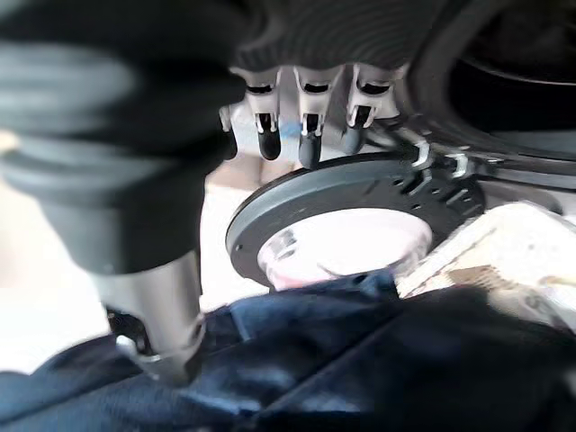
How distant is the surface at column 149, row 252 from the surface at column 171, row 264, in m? 0.007
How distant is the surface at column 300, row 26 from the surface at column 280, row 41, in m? 0.006
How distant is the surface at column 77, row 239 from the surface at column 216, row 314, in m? 0.132
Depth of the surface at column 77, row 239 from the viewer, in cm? 6.1
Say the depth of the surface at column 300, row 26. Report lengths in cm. 6.5
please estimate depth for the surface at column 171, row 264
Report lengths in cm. 7.1
